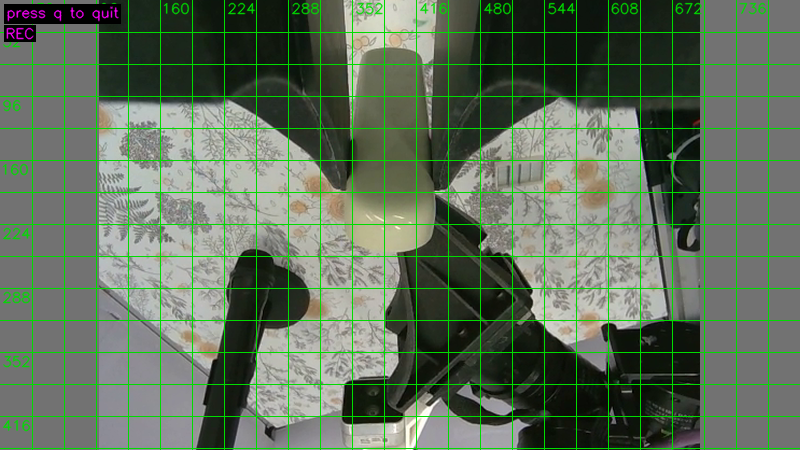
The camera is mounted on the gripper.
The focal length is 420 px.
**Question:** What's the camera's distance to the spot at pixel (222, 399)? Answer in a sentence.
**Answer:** It's roughly 39.4 cm from the lens.

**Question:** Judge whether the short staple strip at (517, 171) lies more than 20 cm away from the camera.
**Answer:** yes

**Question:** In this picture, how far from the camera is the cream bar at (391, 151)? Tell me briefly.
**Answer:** Depth: 13.4 cm.

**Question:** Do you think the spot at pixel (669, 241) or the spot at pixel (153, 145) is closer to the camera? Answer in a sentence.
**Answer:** The spot at pixel (153, 145) is closer to the camera.

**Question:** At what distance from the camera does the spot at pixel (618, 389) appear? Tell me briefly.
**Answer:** 25.9 cm.

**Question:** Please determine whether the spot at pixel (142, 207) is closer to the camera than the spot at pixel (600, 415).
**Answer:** no

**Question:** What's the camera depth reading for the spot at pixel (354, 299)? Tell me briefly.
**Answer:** Somewhere near 60.2 cm.

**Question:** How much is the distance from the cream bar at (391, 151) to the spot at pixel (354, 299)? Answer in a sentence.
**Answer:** The distance is about 48.9 cm.

